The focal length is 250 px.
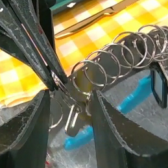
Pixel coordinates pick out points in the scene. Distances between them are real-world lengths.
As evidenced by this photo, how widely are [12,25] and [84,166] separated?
217mm

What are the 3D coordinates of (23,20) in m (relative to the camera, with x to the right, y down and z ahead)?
(-0.034, -0.036, 0.140)

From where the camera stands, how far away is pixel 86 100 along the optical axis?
0.162 meters

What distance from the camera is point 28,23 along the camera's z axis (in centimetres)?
13.9

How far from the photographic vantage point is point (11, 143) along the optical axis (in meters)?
0.079

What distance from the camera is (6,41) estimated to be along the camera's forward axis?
7.18 inches

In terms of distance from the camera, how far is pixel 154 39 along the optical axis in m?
0.173

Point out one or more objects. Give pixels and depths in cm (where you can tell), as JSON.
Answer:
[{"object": "small silvery key", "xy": [75, 122], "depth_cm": 16.6}, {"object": "table knife", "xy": [109, 11], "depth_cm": 42.8}, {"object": "black tag", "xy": [160, 88]}]

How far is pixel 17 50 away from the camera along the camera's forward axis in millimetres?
175

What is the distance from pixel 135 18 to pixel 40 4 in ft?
0.835

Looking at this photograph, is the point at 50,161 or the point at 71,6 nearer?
the point at 50,161

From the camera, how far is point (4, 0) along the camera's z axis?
140mm

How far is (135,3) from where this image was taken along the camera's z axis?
42.6 centimetres

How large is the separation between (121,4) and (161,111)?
0.207 metres

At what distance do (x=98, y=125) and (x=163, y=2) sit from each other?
356 millimetres

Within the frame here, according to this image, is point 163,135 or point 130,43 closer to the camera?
point 130,43

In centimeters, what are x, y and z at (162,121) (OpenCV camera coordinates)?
(9.5, 4.5, 31.5)

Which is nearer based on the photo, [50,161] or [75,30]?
[50,161]
